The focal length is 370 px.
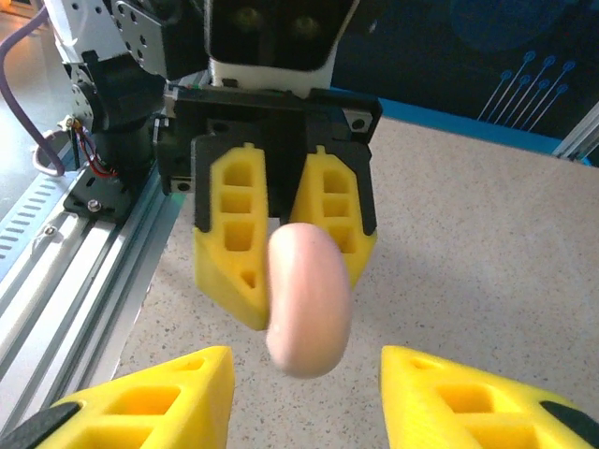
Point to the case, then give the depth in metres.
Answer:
(307, 299), 0.099 metres

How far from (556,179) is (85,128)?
73.0cm

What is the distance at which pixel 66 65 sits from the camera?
1.166 ft

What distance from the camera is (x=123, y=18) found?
241mm

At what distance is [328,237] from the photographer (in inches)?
4.52

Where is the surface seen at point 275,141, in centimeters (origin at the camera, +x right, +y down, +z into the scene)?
(-1.1, -3.9, 16.4)

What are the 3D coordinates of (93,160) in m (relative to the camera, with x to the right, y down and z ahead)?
(-0.250, -0.082, 0.438)

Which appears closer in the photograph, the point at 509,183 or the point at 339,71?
the point at 509,183

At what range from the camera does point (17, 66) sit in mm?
550

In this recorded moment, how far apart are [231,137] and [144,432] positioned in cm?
10.4

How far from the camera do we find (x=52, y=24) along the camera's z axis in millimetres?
334

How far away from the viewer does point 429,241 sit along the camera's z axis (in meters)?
0.488

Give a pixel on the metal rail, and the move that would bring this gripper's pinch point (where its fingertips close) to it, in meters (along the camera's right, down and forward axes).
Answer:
(65,282), offset (-0.234, 0.019, 0.266)

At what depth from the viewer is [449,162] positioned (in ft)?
2.004

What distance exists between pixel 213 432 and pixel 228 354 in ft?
0.055

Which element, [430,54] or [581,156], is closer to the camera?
[430,54]

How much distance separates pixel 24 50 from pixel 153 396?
0.726 meters

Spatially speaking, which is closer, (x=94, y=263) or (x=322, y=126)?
(x=322, y=126)

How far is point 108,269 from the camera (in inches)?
14.88
